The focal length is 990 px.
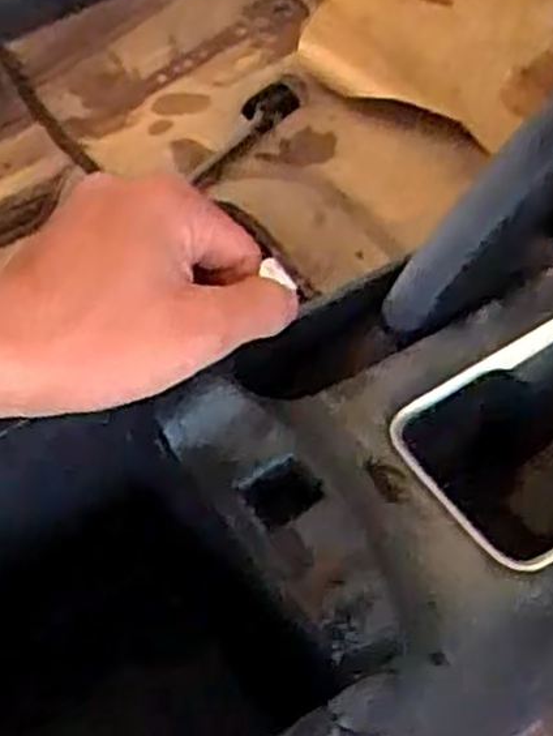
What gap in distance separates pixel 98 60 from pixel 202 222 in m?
0.651

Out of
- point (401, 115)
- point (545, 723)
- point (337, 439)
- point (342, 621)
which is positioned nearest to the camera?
point (342, 621)

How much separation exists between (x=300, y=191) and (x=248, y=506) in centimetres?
55.0

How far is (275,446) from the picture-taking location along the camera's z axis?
1.169 feet

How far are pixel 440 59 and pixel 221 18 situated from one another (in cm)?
23.4

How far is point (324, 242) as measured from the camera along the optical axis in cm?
83.5

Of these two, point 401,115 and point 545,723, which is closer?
point 545,723

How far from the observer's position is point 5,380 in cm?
32.8

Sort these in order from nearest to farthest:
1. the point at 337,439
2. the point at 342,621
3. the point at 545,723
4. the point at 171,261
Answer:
the point at 342,621
the point at 171,261
the point at 337,439
the point at 545,723

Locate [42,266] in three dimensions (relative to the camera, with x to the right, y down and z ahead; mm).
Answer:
(-79, -34, 342)

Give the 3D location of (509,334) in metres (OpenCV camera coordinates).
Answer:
(0.102, -0.014, 0.429)

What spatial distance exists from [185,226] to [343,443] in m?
0.103

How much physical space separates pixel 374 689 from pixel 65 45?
836 mm

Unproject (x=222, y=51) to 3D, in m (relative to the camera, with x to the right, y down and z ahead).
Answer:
(-0.053, -0.311, 1.000)

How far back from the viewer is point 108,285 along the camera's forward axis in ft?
1.126

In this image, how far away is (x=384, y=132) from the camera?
0.870 metres

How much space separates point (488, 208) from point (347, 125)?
48.6 cm

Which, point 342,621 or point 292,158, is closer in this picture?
point 342,621

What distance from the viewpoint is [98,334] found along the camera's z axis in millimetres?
337

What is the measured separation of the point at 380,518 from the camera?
0.359m

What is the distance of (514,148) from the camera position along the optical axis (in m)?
0.415

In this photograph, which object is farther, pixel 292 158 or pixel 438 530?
pixel 292 158

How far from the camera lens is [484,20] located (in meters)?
1.057
